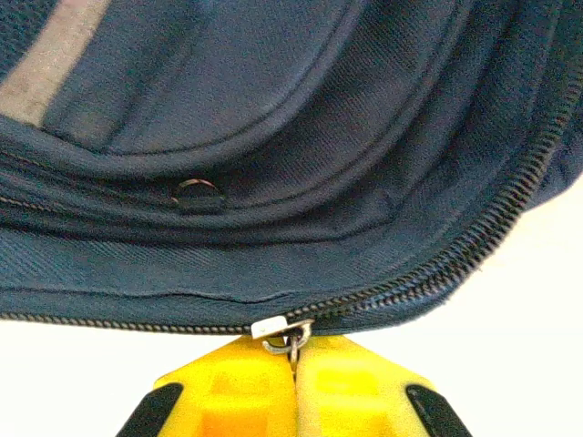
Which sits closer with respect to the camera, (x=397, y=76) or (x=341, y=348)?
(x=341, y=348)

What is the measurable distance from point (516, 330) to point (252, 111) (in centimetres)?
15.1

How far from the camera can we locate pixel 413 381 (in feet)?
0.215

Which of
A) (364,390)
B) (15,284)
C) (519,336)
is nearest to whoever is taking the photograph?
(364,390)

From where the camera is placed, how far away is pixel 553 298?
161 millimetres

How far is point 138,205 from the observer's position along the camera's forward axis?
0.380 ft

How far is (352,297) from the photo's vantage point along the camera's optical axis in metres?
0.091

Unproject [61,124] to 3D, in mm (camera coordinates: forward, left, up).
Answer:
(103, 66, 27)

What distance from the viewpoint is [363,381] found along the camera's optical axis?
2.73 inches

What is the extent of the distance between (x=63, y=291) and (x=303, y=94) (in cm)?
9.0

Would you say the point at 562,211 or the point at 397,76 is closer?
the point at 397,76

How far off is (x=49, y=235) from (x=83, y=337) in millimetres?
65

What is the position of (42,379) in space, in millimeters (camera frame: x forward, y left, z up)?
(155, 108, -71)

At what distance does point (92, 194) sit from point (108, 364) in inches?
3.37

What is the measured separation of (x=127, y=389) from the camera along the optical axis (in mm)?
155

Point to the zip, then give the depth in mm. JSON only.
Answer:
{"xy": [492, 223], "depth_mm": 101}

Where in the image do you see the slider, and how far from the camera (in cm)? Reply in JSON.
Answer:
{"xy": [281, 324], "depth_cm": 8.4}

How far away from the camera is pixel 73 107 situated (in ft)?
0.338

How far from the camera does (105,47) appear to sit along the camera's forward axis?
4.04 inches
